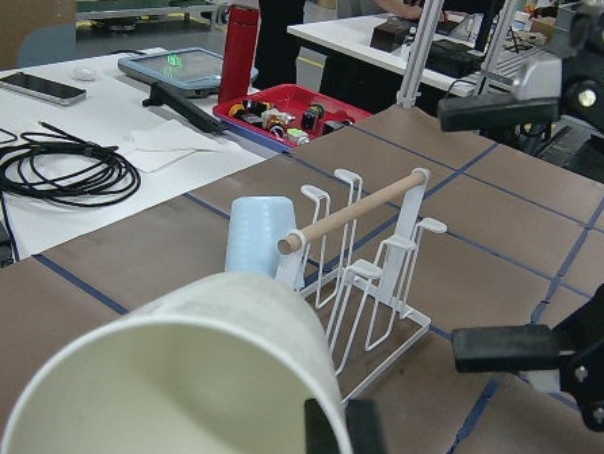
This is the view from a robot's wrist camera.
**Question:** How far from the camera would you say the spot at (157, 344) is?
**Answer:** 198 millimetres

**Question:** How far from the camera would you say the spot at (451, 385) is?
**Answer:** 654 millimetres

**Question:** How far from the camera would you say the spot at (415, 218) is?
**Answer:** 690 millimetres

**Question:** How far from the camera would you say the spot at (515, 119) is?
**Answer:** 199 millimetres

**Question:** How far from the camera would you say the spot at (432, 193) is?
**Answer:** 1050 millimetres

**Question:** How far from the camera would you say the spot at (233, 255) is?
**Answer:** 570 millimetres

